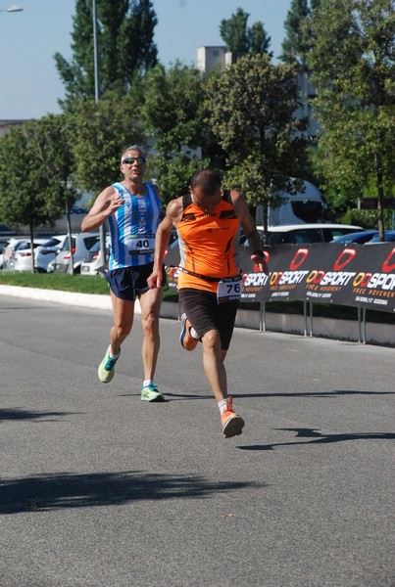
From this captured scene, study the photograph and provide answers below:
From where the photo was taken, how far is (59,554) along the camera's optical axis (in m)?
5.10

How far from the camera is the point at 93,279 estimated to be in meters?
29.2

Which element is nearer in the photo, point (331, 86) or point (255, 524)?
point (255, 524)

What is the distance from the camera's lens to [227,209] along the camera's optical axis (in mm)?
8039

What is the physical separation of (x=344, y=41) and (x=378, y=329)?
838 centimetres

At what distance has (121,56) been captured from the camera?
68.1m

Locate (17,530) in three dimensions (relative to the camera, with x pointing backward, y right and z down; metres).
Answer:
(-5.52, -0.87, 1.15)

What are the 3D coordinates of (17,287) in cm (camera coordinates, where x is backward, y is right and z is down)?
(-3055, -484, -17)

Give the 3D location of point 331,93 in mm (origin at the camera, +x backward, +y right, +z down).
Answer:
(-22000, 2594, -3872)

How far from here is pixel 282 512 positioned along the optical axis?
19.2ft

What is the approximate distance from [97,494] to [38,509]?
1.36 ft

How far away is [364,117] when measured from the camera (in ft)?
70.2

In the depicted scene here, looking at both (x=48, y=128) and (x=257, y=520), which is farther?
(x=48, y=128)

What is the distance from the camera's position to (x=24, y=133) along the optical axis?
1465 inches

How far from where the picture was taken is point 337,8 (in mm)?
22031

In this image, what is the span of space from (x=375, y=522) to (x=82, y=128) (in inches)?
1083

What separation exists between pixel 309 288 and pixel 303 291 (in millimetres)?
150

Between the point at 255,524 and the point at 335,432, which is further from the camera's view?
the point at 335,432

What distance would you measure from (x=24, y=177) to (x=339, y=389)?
2777 centimetres

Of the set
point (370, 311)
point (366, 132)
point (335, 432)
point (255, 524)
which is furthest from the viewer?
point (366, 132)

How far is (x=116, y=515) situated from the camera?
19.0 feet

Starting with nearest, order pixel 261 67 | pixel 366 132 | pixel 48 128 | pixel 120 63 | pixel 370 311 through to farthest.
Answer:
1. pixel 370 311
2. pixel 366 132
3. pixel 261 67
4. pixel 48 128
5. pixel 120 63

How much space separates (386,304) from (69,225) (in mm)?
22353
